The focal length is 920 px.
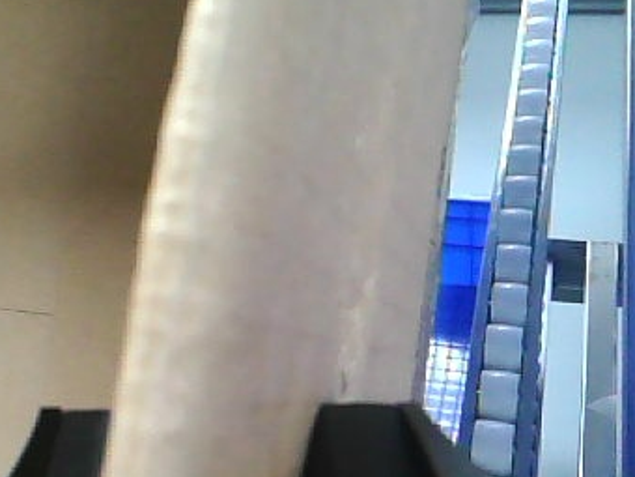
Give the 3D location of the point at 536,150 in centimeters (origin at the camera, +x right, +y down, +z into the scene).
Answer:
(16.5, -6.7, 71.9)

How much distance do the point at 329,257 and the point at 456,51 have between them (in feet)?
0.338

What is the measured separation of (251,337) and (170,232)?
0.013 metres

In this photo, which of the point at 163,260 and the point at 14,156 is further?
the point at 14,156

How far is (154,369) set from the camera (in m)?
0.073

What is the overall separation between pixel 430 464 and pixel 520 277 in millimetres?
549

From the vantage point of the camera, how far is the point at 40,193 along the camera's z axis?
1.153ft

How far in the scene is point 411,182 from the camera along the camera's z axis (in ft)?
0.524

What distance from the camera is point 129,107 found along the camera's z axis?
34.9cm

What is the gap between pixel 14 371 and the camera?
342 millimetres

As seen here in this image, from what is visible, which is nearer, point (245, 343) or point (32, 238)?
point (245, 343)

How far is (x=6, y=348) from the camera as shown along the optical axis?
344mm

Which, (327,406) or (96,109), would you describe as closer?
(327,406)

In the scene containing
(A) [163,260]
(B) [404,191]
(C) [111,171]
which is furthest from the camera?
(C) [111,171]

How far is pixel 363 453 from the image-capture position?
9.9 cm

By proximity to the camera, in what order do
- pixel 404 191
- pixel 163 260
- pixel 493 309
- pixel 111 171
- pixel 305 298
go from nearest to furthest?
pixel 163 260 → pixel 305 298 → pixel 404 191 → pixel 111 171 → pixel 493 309

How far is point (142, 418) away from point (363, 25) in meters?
0.061

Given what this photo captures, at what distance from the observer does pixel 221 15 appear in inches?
3.15

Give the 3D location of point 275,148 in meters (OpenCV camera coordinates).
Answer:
(-0.004, -0.008, 0.085)

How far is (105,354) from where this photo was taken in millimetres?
335

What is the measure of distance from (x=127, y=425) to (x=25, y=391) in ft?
0.942

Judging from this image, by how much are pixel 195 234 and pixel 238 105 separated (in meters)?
0.013

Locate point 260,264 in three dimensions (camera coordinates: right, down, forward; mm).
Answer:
(-5, 2, 83)
